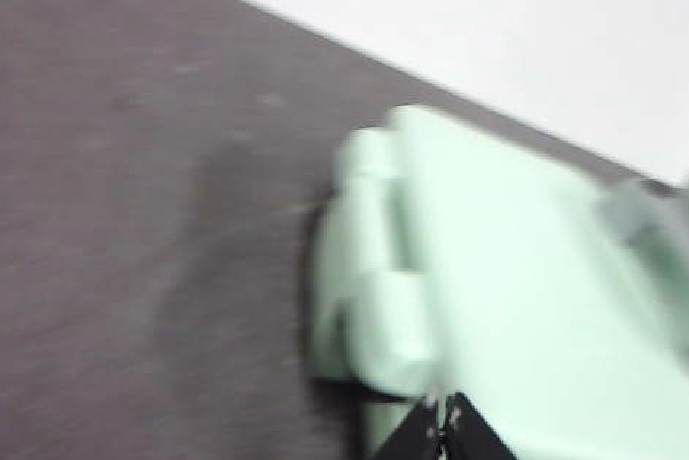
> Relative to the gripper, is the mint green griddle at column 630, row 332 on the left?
No.
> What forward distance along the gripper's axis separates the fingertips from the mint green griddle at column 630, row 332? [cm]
17.7 cm.
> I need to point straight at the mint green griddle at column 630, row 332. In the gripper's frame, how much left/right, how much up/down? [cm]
Right 8.8 cm / down 7.3 cm.
